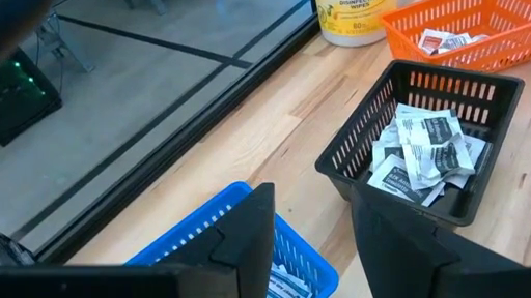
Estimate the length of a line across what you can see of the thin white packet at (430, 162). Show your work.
Physical size ≈ 5.4 cm
Endpoints: (407, 167), (468, 154)
Size in the image = √((468 − 407)² + (167 − 154)²) = 62 px
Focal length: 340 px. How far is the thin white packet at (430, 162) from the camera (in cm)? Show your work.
Depth = focal length × physical size ÷ size in the image = 340 × 5.4 ÷ 62 = 29.6 cm
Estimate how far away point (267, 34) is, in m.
2.508
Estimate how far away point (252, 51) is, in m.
2.389
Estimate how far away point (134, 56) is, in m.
2.831
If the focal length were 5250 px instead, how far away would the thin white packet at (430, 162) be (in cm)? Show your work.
Depth = focal length × physical size ÷ size in the image = 5250 × 5.4 ÷ 62 = 457.3 cm
